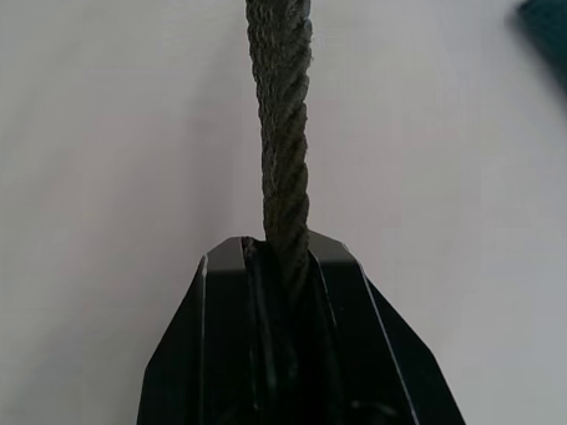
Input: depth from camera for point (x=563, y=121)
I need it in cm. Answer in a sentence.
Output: The range from the camera to point (x=563, y=121) is 21 centimetres.
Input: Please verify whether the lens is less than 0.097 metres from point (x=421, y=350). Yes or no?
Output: yes
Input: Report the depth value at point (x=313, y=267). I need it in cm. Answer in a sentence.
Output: The range from the camera to point (x=313, y=267) is 7 centimetres.
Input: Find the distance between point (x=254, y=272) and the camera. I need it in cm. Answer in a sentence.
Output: Point (x=254, y=272) is at a depth of 7 centimetres.
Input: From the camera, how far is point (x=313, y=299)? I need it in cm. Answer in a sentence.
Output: Point (x=313, y=299) sits 7 centimetres from the camera.
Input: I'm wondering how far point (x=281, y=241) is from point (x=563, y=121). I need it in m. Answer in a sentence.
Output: The direct distance between point (x=563, y=121) and point (x=281, y=241) works out to 0.18 metres.
